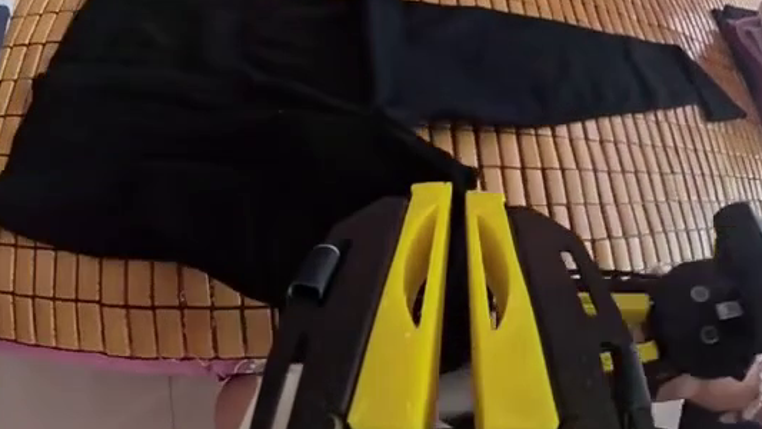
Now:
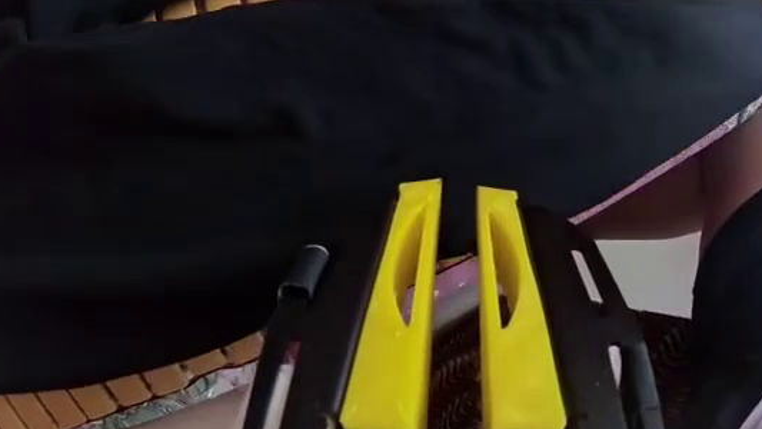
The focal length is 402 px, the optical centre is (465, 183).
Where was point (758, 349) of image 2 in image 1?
out of view
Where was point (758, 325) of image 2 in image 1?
[723, 423]
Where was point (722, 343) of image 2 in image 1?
out of view
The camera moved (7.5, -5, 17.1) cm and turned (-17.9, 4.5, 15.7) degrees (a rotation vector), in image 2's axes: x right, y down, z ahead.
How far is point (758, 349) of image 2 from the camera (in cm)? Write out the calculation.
Match in image 1: out of view, so can't triangulate
Estimated depth ≈ 24.9 cm
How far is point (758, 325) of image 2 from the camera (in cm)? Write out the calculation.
Match in image 1: (723, 423)
Lens distortion: too large to triangulate
Estimated depth ≈ 26.3 cm
